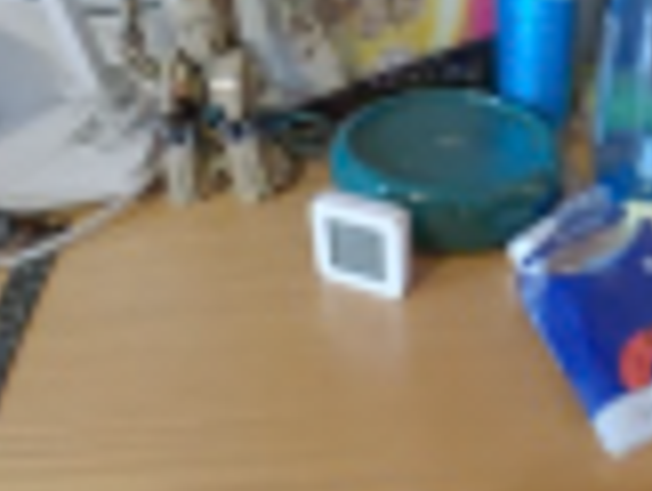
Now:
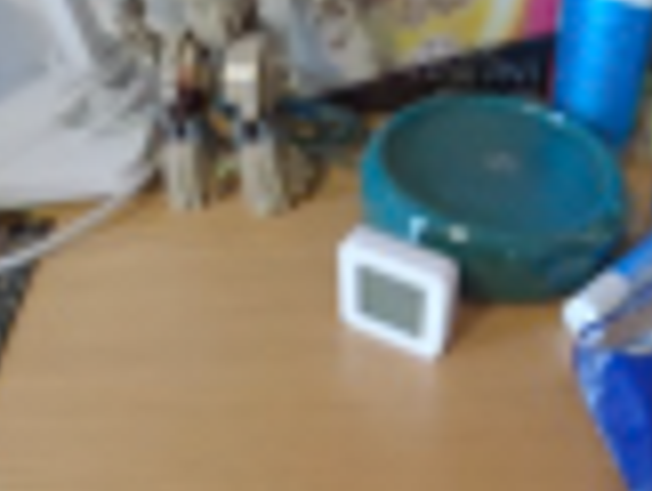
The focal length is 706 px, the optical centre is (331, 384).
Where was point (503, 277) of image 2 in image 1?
[456, 229]
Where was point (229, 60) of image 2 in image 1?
[215, 73]
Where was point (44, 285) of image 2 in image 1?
[63, 270]
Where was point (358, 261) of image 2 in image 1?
[326, 216]
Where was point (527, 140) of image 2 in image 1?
[473, 122]
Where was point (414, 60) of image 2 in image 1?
[375, 69]
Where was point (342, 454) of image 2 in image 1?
[320, 375]
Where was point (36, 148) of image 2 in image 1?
[52, 162]
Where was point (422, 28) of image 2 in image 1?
[380, 39]
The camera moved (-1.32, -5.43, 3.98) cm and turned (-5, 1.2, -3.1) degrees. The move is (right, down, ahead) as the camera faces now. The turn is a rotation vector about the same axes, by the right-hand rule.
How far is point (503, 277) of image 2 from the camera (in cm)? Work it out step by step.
Match in image 1: (456, 229)
Lens distortion: small
With the camera's turn undone = (456, 229) rotated by (5, -1.2, 3.1) degrees = (454, 171)
Disparity in y = 171 - 277 = -106 px
Pixels from centre = 171 - 384 = -213 px
Depth = (focal length · move down - pixels from centre · move ahead) / disparity = (706 · (-5.43) - (-213) · 3.98) / (-106) = (-3833.58 - (-847.74)) / (-106) = -2985.84 / (-106) = 28.2 cm
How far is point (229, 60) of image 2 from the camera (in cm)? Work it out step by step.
Match in image 1: (215, 73)
Lens distortion: too large to triangulate
Estimated depth ≈ 28.8 cm
